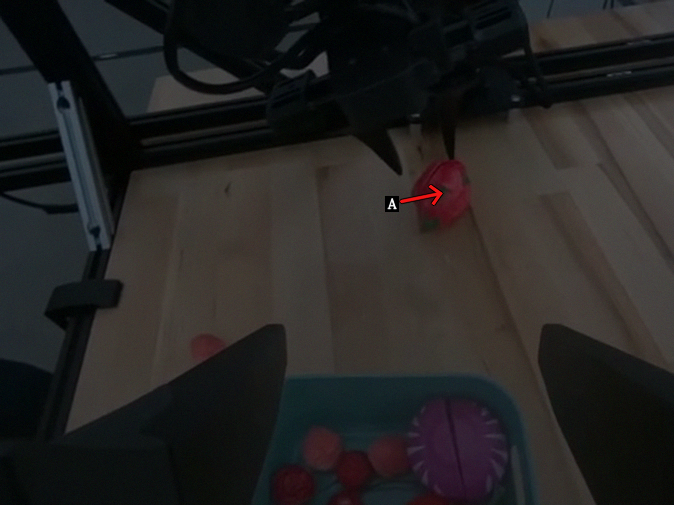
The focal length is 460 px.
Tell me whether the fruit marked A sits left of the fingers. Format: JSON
{"value": false}
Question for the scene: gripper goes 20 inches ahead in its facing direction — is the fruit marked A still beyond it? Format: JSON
{"value": false}
